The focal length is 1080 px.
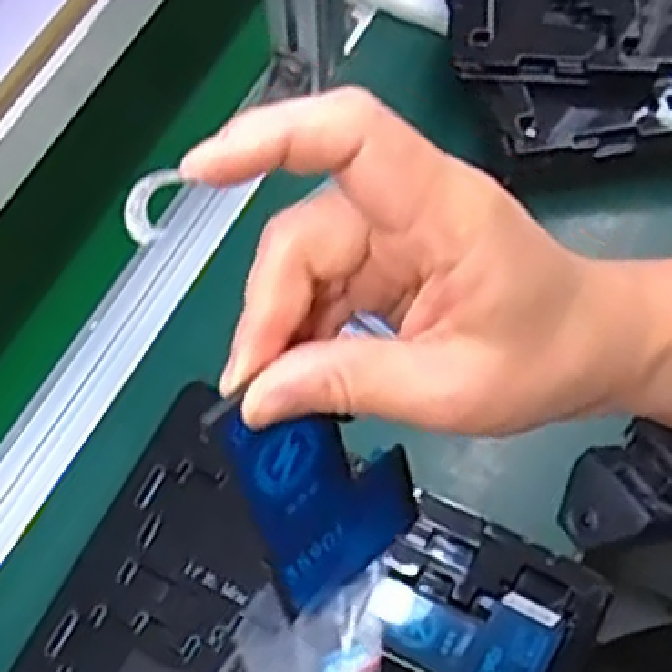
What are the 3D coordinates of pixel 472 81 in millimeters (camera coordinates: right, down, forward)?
(91, -172, 746)

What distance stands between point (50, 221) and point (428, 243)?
0.763 m

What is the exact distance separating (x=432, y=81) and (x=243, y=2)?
206mm

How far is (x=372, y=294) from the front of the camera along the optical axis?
320 mm

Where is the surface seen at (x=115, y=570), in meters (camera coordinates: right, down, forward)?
(-0.127, 0.135, 0.607)

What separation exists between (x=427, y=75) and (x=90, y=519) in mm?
399

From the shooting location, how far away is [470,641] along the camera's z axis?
598mm

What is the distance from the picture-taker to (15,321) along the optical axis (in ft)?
3.159

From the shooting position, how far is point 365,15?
2.679 feet

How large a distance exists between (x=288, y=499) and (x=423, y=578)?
0.994 feet

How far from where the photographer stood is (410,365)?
291mm

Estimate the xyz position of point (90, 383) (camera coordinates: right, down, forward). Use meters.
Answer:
(-0.156, 0.030, 0.672)

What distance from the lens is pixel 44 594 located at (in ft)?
1.991

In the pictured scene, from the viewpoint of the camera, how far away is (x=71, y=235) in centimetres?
99.0

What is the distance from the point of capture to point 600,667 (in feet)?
2.347

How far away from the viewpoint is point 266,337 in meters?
0.295
